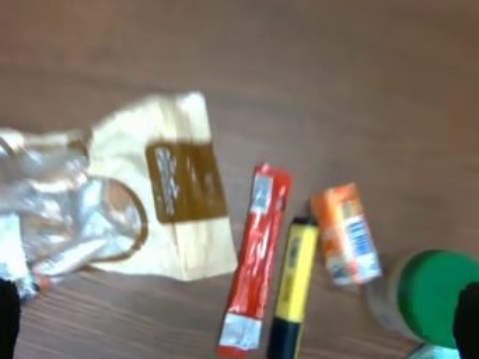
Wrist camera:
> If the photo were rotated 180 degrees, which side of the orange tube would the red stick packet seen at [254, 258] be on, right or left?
right
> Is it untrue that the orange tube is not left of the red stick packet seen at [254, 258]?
no
